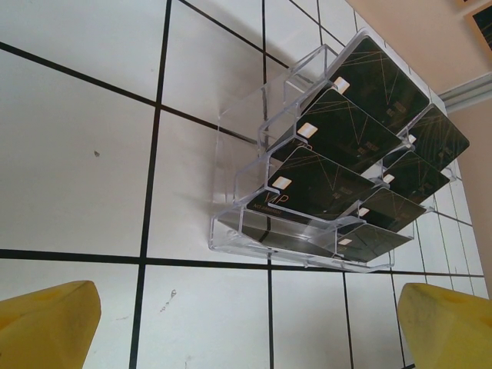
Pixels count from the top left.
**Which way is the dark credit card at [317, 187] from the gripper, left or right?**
right

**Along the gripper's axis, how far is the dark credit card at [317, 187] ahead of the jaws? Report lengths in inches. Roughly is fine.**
4 in

